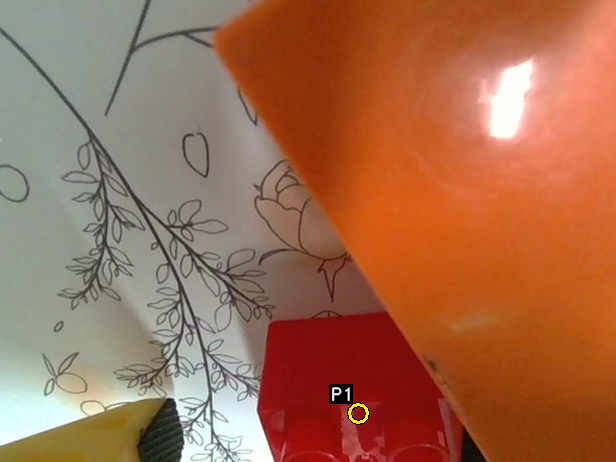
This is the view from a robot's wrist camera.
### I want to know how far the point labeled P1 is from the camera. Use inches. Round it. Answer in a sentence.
From the lens, the point labeled P1 is about 3 inches away.

